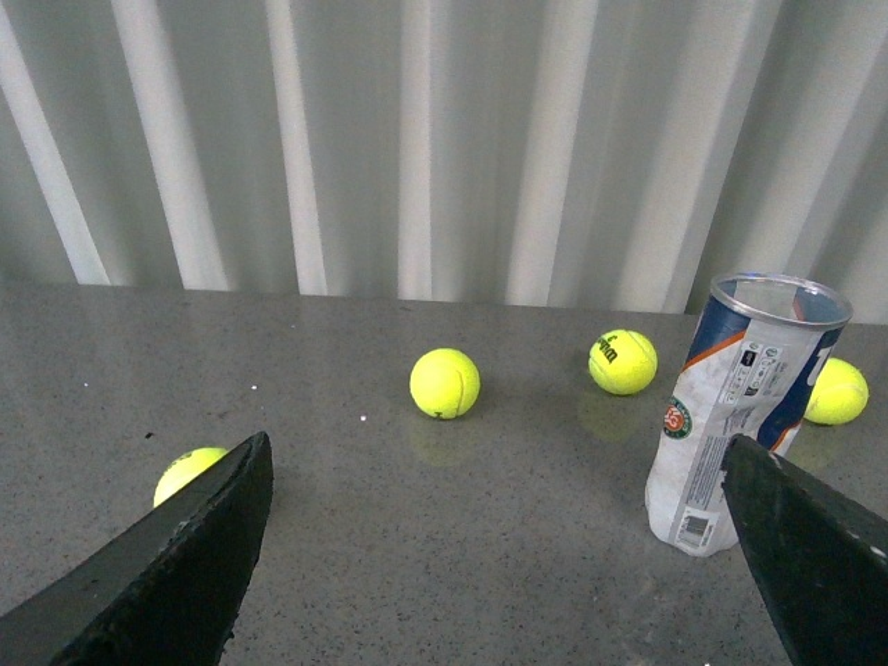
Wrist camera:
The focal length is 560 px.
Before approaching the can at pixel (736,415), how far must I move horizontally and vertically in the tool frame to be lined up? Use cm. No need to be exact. Right: 17 cm / down: 14 cm
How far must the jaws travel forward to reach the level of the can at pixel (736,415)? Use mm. Roughly 198 mm
